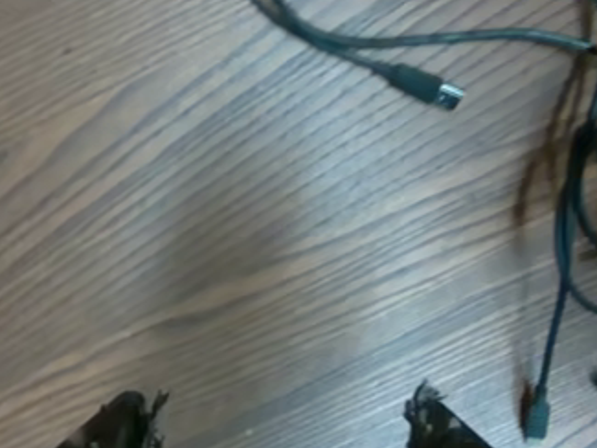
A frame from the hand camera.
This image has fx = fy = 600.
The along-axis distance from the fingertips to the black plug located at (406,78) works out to 25.2 cm.
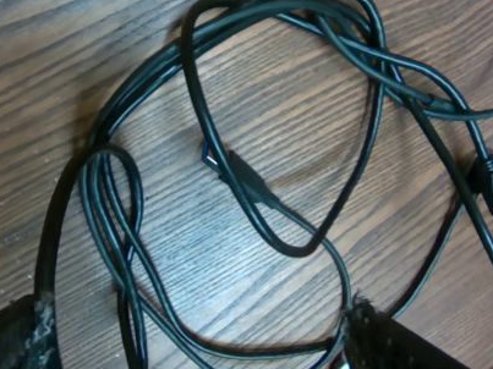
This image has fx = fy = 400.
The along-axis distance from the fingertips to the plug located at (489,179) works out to 12.4 cm.
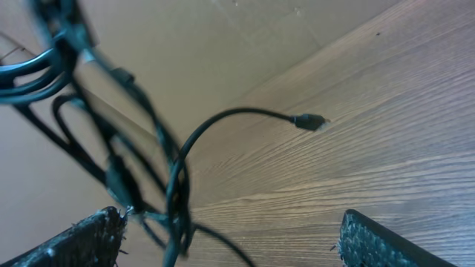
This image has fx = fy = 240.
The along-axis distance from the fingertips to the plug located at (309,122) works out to 38.8 cm.
